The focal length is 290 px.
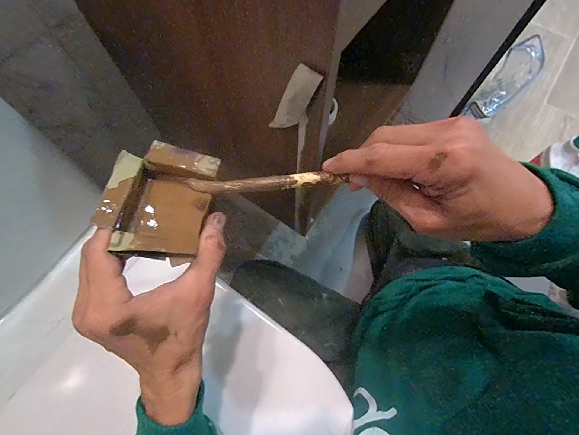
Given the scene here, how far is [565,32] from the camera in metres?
1.287

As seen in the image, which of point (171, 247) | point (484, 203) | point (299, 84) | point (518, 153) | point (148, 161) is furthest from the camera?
point (518, 153)

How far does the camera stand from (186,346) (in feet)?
0.689

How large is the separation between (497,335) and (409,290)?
0.177 meters

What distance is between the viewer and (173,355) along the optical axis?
0.681 ft

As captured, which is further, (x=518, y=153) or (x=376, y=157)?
(x=518, y=153)

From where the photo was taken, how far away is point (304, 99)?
27.0 cm

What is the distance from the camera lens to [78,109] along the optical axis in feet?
1.703

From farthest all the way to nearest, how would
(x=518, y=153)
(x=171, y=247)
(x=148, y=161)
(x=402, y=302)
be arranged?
(x=518, y=153)
(x=402, y=302)
(x=148, y=161)
(x=171, y=247)

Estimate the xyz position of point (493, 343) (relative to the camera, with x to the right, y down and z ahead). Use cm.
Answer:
(22.6, 13.9, 32.1)

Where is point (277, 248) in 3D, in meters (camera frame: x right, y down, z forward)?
(-0.036, 0.096, 0.898)

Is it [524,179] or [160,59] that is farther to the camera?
[160,59]

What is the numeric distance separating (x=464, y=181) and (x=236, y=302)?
320 mm

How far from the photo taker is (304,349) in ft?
1.245

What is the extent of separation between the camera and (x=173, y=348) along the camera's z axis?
0.674ft

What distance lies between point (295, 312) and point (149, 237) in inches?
17.24

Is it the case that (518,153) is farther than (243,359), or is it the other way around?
(518,153)

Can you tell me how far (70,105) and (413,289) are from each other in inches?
26.64

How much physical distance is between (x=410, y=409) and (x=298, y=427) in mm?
130

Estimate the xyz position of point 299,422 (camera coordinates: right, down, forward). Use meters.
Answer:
(0.012, 0.242, 0.343)

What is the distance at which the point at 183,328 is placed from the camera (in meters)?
0.207

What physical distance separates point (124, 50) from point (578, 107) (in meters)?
1.483

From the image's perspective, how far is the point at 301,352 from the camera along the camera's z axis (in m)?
0.377
